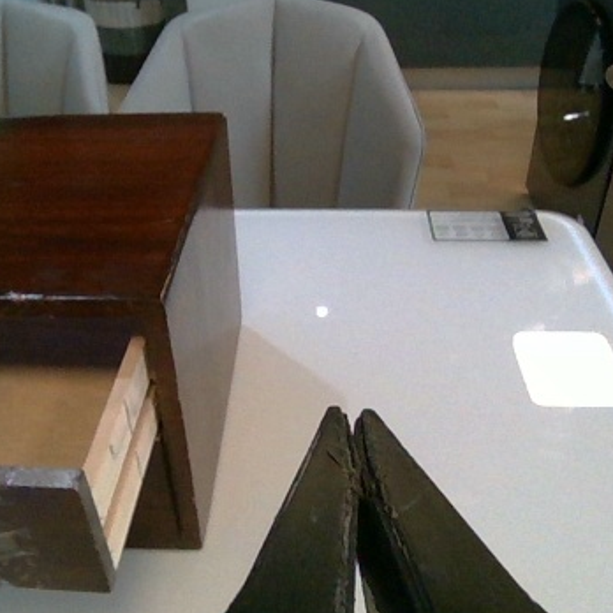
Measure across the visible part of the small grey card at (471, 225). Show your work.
Actual span ≈ 13.4 cm
Edge pixels: (430, 225), (539, 225)
Span in pixels = 539 − 430 = 109 px
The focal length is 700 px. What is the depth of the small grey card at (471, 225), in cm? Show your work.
Depth = focal length × actual span ÷ span in pixels = 700 × 13.4 ÷ 109 = 86.1 cm
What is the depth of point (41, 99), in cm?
120.7
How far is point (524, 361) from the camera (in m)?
0.662
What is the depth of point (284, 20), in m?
1.165
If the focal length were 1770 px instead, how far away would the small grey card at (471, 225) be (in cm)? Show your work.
Depth = focal length × actual span ÷ span in pixels = 1770 × 13.4 ÷ 109 = 217.6 cm
